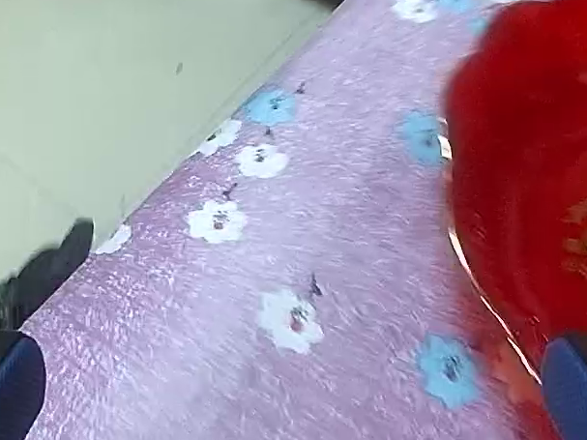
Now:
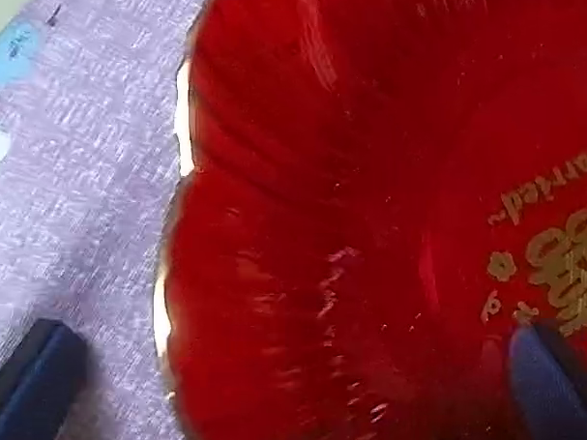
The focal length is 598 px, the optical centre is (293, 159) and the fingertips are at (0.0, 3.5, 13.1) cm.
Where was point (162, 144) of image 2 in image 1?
[389, 166]
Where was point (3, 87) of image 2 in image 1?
[273, 126]
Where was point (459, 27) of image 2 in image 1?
[546, 113]
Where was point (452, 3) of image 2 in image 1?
[542, 100]
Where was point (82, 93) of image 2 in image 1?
[333, 134]
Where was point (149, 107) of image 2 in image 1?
[378, 145]
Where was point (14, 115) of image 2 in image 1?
[286, 143]
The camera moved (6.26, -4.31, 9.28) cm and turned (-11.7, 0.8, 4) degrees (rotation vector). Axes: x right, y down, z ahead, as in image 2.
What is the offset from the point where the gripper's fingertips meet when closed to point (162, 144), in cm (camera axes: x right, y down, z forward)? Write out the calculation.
Match in image 1: (389, 166)
Lens distortion: small
Corrected for the turn = (389, 166) rotated by (11.7, -0.8, -4) degrees = (378, 36)
Parallax in x = 378 - 162 = 216 px
Pixels from centre = 378 - 293 = 85 px
Depth = (focal length * move right - pixels from centre * move ahead) / parallax = (598 * 6.26 - 85 * 9.28) / 216 = (3743.48 - 788.8) / 216 = 2954.68 / 216 = 13.7 cm
Right of the camera = (x - centre x) * depth / focal length = (162 - 293) * 13.7 / 598 = -3.0 cm
Down from the camera = (y - centre y) * depth / focal length = (144 - 159) * 13.7 / 598 = -0.3 cm
Offset = (right, down, depth) - fingertips = (-3.0, -0.3, 13.7) - (0.0, 3.5, 13.1) = (-3.0, -3.8, 0.6) cm
Between the fingers? no
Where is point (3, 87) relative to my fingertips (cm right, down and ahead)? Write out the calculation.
Match in image 1: (273, 126)
Lens distortion: too large to triangulate
Depth ~ 14.1 cm
Right of the camera ~ -7.5 cm
Down from the camera ~ -1.9 cm
Offset = (right, down, depth) - fingertips = (-7.5, -1.9, 14.1) - (0.0, 3.5, 13.1) = (-7.5, -5.4, 1.0) cm
Between the fingers? no
